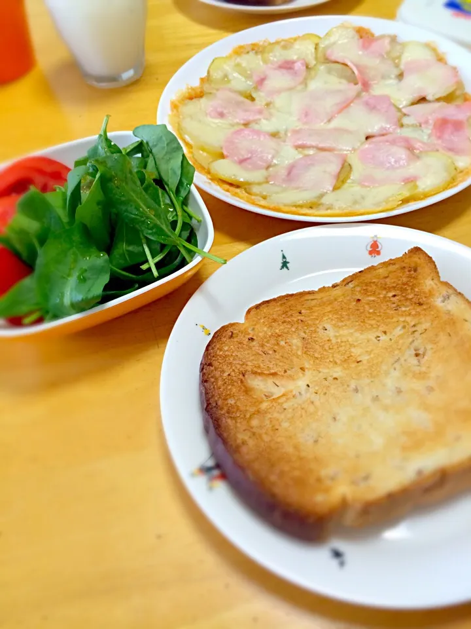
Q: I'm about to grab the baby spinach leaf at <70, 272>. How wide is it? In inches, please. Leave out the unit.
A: 1.5
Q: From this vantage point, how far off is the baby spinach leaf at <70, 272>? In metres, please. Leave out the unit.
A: 0.389
